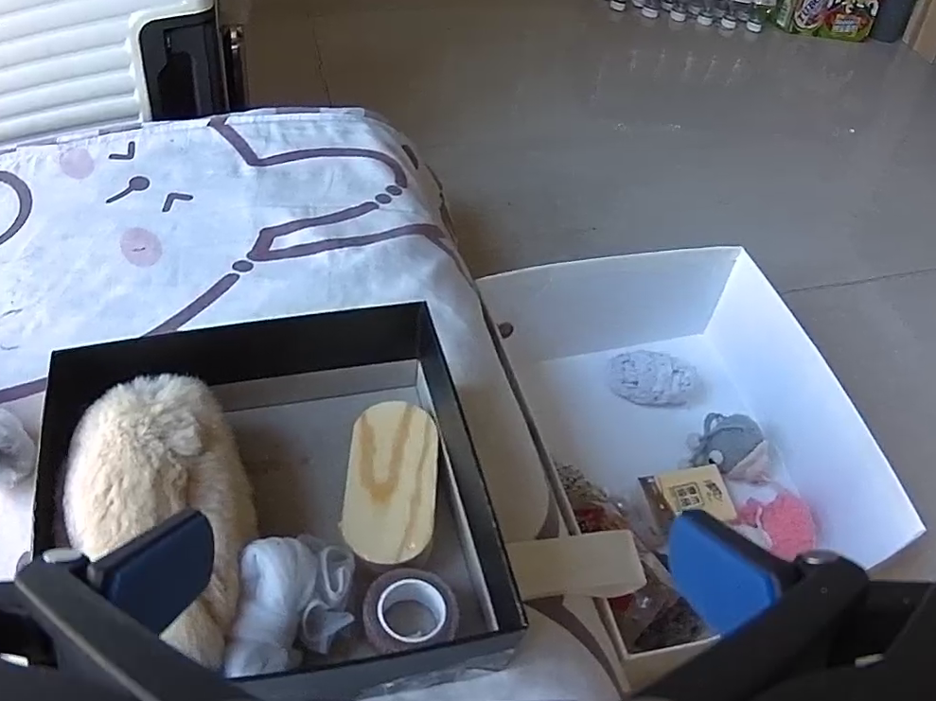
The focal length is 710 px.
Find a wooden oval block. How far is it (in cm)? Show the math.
Pixel: (390, 481)
Opposite edges: (346, 478), (436, 489)
Size in pixels = sqrt((436 - 346)**2 + (489 - 478)**2) = 91 px
Actual size ~ 4.4 cm
Depth = focal length * actual size / size in pixels = 710 * 4.4 / 91 = 34.3 cm
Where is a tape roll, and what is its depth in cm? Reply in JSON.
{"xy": [409, 609], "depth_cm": 29.8}
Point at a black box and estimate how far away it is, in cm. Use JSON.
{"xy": [243, 340], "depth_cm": 34.5}
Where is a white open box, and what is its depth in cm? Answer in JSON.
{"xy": [763, 311], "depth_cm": 57.8}
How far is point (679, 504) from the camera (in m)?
0.525
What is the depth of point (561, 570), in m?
0.347
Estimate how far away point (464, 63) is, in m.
1.043
